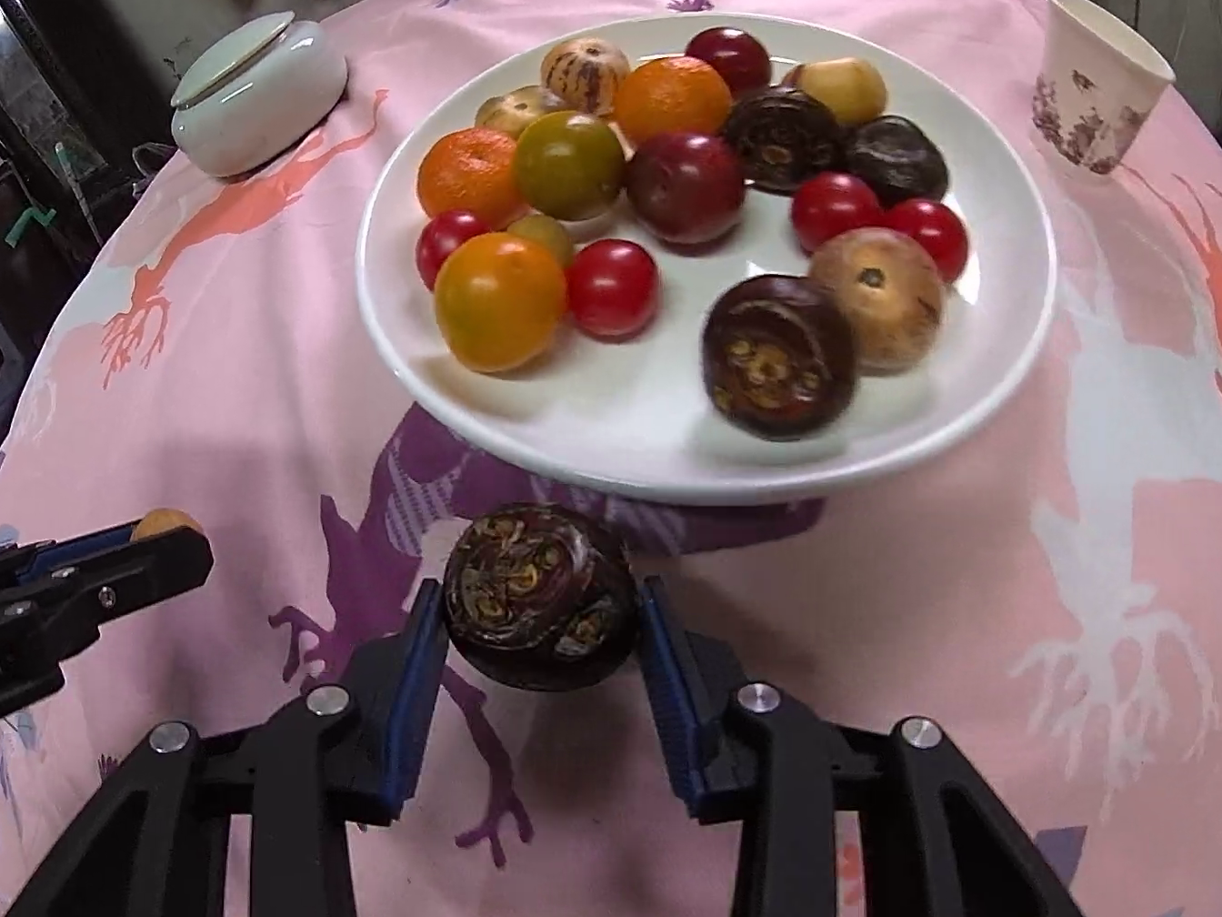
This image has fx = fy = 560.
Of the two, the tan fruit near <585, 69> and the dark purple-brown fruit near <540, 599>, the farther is the tan fruit.
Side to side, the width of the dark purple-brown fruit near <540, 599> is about 39 millimetres.
